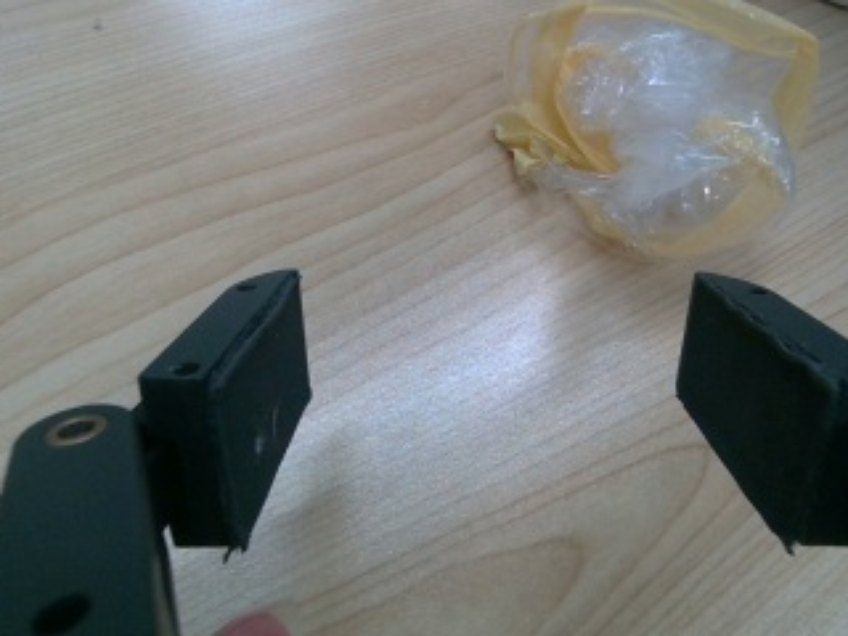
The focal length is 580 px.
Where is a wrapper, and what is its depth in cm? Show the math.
Location: (671, 125)
Edges: (494, 129), (801, 129)
Size in pixels = 801 - 494 = 307 px
Physical size ≈ 8.3 cm
Depth = focal length × physical size / size in pixels = 580 × 8.3 / 307 = 15.7 cm
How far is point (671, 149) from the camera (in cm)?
14.1
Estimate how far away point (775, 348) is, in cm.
8.0
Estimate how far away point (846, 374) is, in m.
0.070
